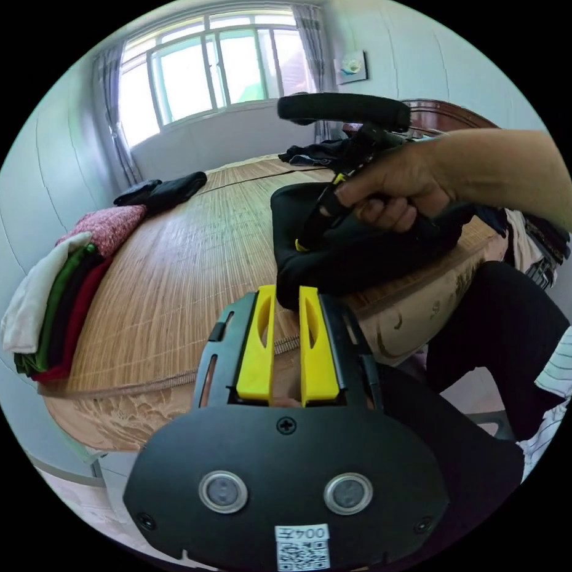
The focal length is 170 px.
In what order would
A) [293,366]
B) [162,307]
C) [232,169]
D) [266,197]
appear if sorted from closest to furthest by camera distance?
[293,366] → [162,307] → [266,197] → [232,169]

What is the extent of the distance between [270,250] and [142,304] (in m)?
0.28

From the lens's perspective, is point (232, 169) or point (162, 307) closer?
point (162, 307)

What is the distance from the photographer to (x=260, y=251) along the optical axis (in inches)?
13.09

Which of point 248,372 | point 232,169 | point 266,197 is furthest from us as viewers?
point 232,169

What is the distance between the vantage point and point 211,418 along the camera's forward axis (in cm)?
4.4

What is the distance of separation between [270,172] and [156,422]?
3.549 feet

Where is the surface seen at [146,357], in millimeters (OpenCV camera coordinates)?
(-213, 106, 197)

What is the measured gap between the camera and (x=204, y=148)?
1.76 metres

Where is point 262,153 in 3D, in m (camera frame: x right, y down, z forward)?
(-0.341, -1.893, 2.052)

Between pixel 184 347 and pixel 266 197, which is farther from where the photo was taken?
pixel 266 197

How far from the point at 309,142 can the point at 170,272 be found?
9.425 feet

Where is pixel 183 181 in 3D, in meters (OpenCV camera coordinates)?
(-0.545, -0.559, 0.736)

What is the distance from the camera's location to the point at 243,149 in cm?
194.4

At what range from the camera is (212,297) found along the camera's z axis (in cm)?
26.3

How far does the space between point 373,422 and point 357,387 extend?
18 mm

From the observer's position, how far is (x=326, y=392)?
0.197ft

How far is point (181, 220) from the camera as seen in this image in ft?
1.77

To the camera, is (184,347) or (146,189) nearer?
(184,347)

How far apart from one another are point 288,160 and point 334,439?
1.36 meters

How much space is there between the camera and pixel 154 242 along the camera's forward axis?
464 millimetres

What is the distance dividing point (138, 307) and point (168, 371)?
0.596ft

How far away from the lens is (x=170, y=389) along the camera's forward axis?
0.568 feet
